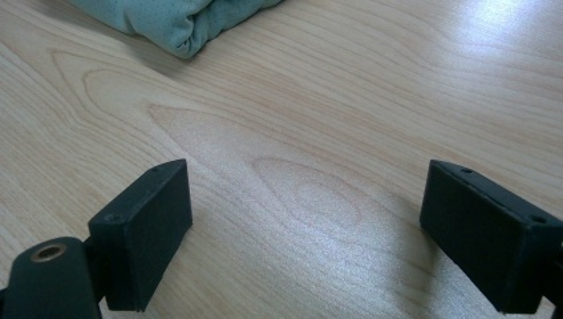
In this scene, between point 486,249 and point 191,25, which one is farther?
point 191,25

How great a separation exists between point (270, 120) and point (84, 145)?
78 millimetres

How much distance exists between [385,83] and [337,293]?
98mm

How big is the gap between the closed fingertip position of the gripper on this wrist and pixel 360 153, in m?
0.026

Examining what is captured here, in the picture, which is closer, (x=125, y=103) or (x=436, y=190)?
(x=436, y=190)

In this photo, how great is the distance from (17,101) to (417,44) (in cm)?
19.9

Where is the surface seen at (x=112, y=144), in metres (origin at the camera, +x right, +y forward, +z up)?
(-0.070, 0.119, 0.006)

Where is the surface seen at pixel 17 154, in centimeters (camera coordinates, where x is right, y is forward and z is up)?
(-10.7, 11.6, 0.2)

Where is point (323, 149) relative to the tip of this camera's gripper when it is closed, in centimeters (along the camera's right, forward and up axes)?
(0.8, 0.6, 1.0)

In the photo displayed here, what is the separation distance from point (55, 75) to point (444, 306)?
0.191 metres

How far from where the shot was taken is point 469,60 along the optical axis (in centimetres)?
14.7

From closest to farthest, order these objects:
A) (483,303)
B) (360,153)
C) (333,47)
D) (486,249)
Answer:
(486,249) < (483,303) < (360,153) < (333,47)

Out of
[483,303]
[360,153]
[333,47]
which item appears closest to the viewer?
[483,303]

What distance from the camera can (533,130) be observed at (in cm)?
12.4

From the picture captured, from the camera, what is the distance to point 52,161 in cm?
11.5

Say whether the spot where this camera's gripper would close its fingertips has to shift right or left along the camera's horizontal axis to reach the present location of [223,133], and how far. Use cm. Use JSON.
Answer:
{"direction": "left", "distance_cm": 3.3}

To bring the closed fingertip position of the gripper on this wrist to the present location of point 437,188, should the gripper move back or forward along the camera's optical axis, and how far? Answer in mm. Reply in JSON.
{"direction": "back", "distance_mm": 31}

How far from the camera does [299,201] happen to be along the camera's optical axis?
0.106 meters

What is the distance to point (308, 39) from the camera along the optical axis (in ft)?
0.510

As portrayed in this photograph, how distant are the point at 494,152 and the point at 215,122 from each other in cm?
11.7

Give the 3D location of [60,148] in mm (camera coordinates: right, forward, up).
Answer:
(-91, 118, 5)

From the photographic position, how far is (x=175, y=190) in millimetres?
79

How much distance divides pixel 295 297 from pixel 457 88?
12.0 centimetres

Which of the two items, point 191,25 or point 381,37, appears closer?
point 191,25

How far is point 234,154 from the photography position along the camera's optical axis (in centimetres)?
11.7

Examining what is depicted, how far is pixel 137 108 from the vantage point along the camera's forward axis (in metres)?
0.130

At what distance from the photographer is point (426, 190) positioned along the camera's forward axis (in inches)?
3.40
